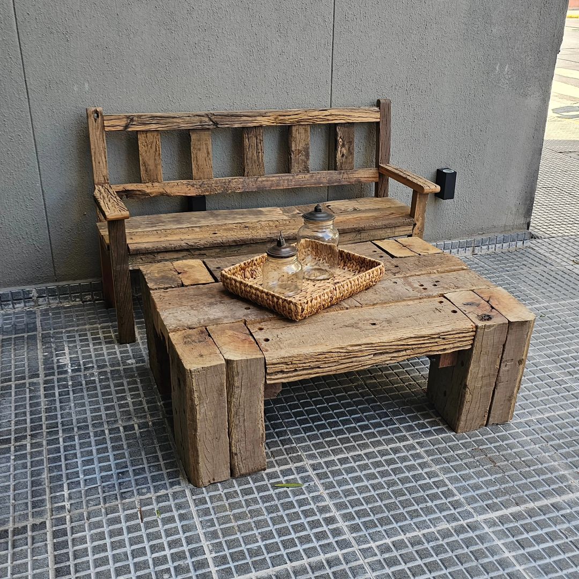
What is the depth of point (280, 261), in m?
2.266
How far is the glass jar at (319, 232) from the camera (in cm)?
251.4
